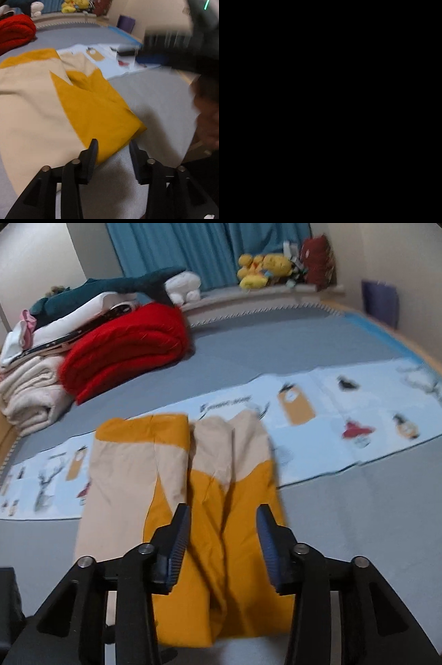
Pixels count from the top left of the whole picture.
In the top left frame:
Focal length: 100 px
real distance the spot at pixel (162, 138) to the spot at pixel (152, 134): 38 millimeters
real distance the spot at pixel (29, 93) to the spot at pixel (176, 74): 799 millimeters
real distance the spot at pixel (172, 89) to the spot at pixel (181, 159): 348 millimeters
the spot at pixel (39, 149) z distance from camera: 128 millimeters
